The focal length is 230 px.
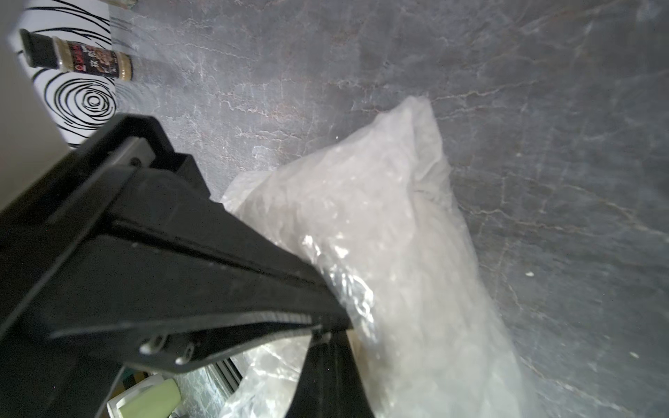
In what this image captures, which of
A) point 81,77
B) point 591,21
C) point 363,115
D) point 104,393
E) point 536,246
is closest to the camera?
point 104,393

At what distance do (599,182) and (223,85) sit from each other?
0.284 meters

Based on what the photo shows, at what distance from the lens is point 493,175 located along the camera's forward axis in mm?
121

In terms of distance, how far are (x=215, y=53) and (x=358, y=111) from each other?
178mm

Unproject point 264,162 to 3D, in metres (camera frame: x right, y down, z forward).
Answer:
(-0.061, -0.041, 0.226)

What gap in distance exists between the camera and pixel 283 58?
0.187 m

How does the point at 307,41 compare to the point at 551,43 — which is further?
the point at 307,41

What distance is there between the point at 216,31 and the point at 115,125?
7.86 inches

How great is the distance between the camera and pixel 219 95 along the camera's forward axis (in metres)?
0.247

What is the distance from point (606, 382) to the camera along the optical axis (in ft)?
0.365

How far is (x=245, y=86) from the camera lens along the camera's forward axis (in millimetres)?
221

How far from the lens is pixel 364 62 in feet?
0.490

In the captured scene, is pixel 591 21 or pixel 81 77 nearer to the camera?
pixel 591 21

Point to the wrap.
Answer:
(398,235)

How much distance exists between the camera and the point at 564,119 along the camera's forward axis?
0.336 feet

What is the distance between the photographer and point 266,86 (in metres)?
0.205

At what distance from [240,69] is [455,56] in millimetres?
185

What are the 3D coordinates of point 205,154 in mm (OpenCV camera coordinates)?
(-151, -62, 288)
